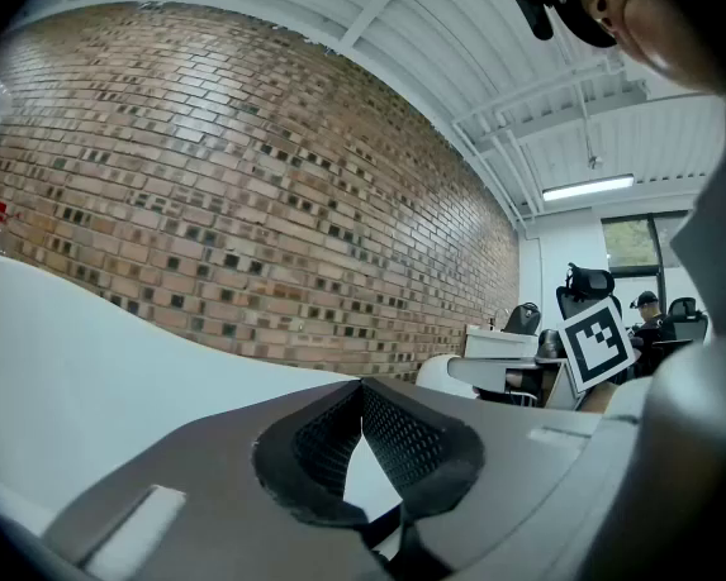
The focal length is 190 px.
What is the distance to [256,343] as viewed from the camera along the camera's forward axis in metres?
0.624

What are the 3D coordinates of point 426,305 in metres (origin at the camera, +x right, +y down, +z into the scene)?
(0.390, 0.096, 1.152)

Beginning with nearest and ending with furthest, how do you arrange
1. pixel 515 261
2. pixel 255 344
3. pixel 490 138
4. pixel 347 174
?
pixel 255 344 < pixel 347 174 < pixel 490 138 < pixel 515 261

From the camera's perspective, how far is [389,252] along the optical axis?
968mm

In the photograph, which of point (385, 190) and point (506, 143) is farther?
point (506, 143)

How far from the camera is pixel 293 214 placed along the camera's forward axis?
2.235 ft

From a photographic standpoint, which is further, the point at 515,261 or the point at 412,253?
the point at 515,261

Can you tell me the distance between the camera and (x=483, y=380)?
0.181 meters

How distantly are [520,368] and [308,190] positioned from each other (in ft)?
2.739

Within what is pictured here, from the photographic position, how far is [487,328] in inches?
62.56

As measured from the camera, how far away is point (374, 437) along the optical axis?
3.57 inches

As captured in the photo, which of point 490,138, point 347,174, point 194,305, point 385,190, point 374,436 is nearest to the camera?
point 374,436

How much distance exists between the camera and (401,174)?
1.016m

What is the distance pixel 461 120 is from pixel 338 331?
88.82 inches

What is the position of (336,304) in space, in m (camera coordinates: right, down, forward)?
(-0.113, 0.060, 0.805)

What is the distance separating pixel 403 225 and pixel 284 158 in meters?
0.693

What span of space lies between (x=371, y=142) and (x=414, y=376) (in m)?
1.399

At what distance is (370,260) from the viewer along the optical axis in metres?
0.900

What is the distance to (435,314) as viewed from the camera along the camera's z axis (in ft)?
3.969

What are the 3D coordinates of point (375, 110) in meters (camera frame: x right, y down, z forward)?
(0.095, -1.114, 0.902)

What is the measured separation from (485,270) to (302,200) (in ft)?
5.819

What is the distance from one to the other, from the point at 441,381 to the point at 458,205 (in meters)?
1.324

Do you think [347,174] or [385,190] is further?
[385,190]
